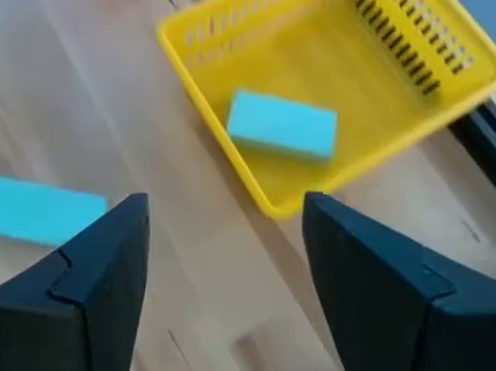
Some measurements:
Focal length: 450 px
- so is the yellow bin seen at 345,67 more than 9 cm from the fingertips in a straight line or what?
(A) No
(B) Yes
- B
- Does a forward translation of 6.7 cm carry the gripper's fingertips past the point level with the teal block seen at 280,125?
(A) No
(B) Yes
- A
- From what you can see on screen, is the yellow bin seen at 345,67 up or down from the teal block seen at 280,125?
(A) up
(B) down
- A
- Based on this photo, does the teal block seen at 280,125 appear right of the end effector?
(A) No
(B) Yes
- B
